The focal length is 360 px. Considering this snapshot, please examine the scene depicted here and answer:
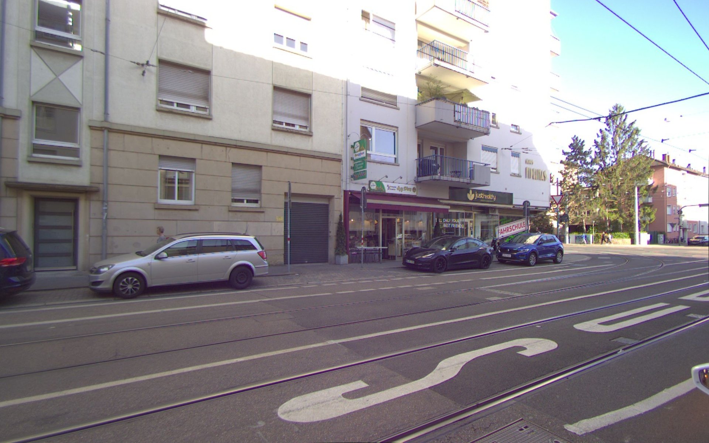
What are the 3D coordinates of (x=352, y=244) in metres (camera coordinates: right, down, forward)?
(-0.21, 0.94, 17.69)

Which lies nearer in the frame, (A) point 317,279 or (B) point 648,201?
(A) point 317,279

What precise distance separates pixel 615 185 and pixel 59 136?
211 feet

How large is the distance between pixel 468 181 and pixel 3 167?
744 inches

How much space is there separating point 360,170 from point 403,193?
3583 millimetres

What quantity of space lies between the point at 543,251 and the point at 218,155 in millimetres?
15956

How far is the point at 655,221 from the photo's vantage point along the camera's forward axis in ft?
191

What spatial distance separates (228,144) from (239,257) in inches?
215

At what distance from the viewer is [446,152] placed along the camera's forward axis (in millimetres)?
22179

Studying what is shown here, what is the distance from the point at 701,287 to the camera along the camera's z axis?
9.53 meters

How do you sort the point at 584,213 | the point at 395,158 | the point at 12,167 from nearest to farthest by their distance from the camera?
the point at 12,167
the point at 395,158
the point at 584,213

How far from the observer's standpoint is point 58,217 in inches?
453

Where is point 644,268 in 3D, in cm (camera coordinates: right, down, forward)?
(1113, 165, 1408)

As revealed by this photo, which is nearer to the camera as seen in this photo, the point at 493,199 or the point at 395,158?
the point at 395,158

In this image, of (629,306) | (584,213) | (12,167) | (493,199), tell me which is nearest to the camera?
(629,306)

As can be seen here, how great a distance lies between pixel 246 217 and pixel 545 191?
21620 millimetres

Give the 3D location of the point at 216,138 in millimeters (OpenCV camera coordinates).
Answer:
(-5250, -3062, 13555)

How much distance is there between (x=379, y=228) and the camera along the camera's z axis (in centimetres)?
2052

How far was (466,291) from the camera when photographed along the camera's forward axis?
28.9ft

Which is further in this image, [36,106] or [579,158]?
[579,158]

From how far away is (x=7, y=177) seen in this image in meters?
10.4

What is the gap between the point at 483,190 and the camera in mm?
22409

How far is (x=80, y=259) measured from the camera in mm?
11378
